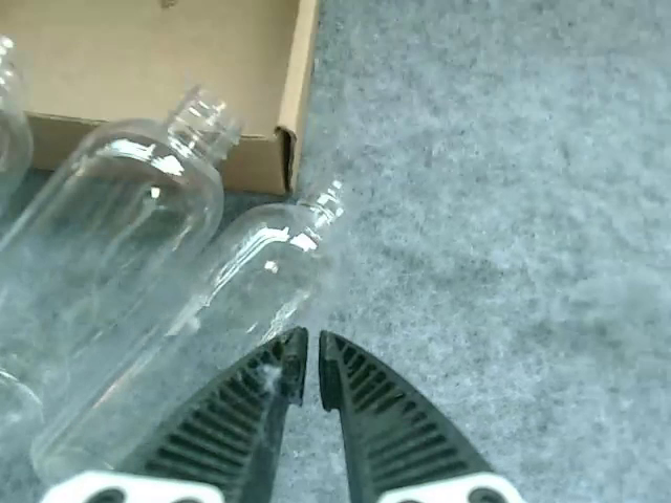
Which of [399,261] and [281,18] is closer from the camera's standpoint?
[399,261]

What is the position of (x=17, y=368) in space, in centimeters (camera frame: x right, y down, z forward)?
(-10.5, 3.7, 15.0)

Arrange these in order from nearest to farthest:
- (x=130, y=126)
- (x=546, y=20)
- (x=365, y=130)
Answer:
1. (x=130, y=126)
2. (x=365, y=130)
3. (x=546, y=20)

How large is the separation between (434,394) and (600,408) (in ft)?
0.183

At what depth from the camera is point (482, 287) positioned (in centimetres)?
17.1

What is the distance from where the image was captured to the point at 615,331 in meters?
0.168

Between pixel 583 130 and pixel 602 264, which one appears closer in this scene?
pixel 602 264

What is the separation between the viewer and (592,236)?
0.182 meters

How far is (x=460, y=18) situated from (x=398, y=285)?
13.6cm

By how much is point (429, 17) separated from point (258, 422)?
19.9 centimetres

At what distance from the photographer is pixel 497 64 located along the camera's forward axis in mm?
212

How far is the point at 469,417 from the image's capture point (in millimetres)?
155

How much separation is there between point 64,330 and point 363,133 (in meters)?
0.130

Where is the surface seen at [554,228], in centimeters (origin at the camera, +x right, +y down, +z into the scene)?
(7.9, -0.9, 18.2)

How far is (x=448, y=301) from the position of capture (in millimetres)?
169

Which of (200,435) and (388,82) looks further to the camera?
(388,82)

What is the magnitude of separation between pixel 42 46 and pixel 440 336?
201 mm

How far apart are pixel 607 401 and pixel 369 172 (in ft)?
0.383

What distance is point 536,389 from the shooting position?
160 millimetres

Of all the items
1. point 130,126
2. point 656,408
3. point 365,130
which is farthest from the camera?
point 365,130

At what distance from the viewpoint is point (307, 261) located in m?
0.170

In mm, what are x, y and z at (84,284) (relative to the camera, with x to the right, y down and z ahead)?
(-89, 11, 162)

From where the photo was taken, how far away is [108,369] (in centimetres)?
15.2
